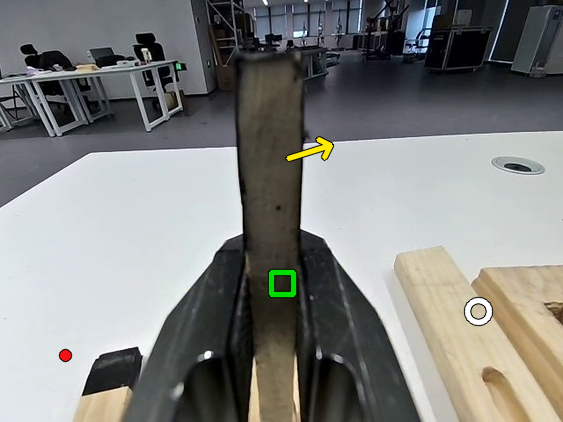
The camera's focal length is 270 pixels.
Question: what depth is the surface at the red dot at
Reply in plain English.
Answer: From the lens, the surface at the red dot is about 190 mm away.

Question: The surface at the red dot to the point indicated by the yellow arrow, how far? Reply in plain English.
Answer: Measured in 3D, the distance from the surface at the red dot to the point indicated by the yellow arrow is 446 mm.

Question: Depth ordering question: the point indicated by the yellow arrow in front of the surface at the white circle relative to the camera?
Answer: no

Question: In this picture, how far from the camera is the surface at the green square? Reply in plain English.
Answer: Along the camera's viewing axis, the surface at the green square is 66 mm out.

